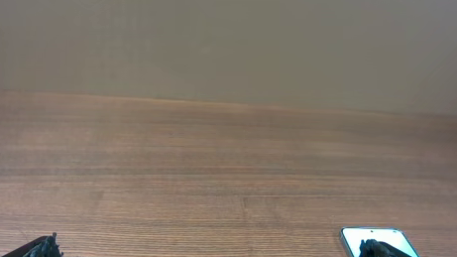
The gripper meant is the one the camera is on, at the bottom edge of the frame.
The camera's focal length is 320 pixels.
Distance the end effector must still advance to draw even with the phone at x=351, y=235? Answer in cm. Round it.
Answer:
19 cm
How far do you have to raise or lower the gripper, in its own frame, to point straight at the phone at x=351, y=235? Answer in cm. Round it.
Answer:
down 17 cm
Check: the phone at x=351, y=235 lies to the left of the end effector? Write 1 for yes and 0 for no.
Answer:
0
